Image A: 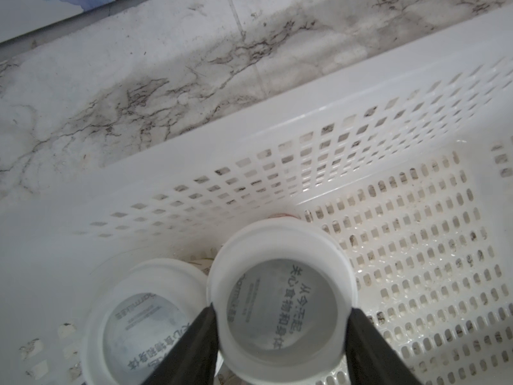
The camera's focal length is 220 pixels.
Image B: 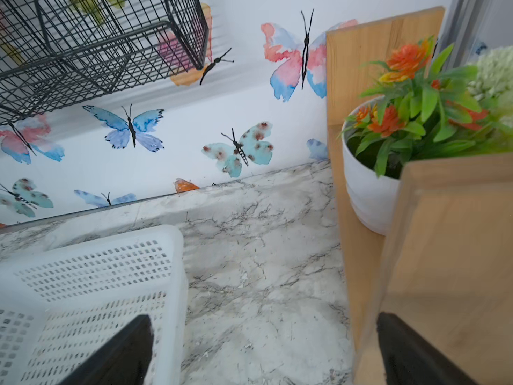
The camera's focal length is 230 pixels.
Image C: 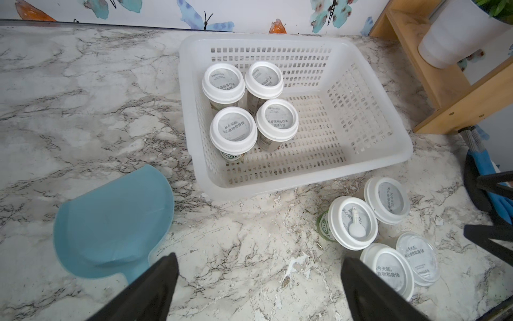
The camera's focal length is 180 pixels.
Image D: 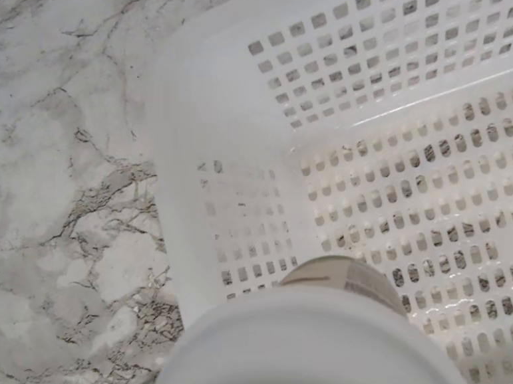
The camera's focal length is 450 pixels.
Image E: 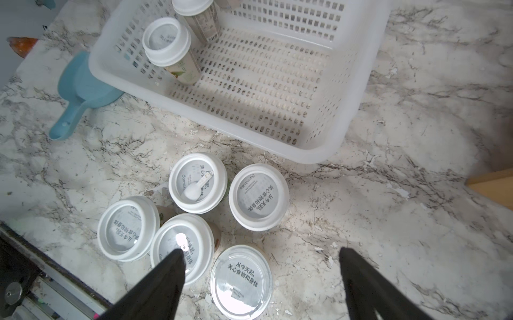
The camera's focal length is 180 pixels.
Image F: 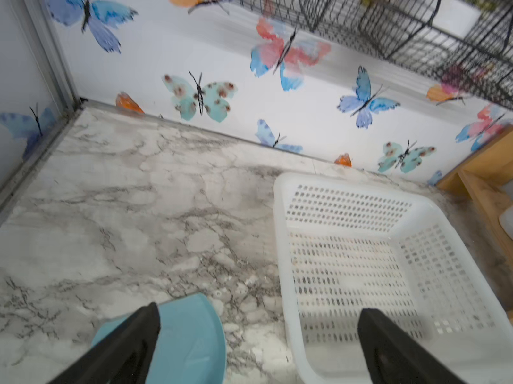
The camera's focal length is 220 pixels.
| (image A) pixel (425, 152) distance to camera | 165 mm |
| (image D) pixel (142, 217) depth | 322 mm |
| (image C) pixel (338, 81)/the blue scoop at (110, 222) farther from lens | pixel (338, 81) |
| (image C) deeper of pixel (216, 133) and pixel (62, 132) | pixel (62, 132) |
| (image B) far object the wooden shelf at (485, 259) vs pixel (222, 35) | pixel (222, 35) |
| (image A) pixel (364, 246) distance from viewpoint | 172 mm |
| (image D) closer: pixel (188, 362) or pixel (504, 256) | pixel (188, 362) |
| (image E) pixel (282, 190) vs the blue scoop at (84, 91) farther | the blue scoop at (84, 91) |
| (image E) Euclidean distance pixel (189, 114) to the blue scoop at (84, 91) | 323 mm |
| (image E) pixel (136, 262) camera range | 277 mm |
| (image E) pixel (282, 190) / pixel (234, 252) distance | 85 mm |
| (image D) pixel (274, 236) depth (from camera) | 258 mm |
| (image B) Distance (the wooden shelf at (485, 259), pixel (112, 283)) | 458 mm |
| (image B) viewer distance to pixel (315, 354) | 292 mm |
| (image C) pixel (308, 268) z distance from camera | 291 mm |
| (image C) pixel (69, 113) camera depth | 308 mm |
